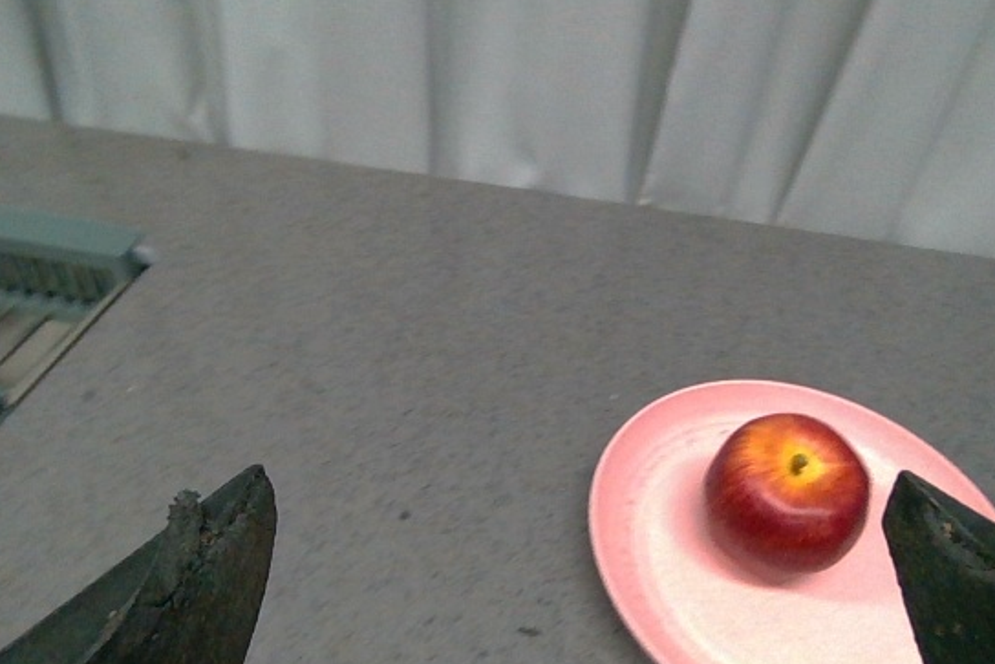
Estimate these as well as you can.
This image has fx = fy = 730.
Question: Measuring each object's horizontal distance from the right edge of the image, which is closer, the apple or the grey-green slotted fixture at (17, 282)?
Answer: The apple.

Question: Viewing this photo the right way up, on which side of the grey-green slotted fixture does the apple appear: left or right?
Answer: Right.

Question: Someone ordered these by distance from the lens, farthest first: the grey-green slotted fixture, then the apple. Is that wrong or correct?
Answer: Correct.

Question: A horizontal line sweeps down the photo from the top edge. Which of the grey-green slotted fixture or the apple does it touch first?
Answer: The grey-green slotted fixture.

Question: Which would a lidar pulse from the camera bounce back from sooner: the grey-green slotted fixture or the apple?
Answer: The apple.

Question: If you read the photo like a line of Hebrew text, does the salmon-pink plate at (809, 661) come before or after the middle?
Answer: Before.

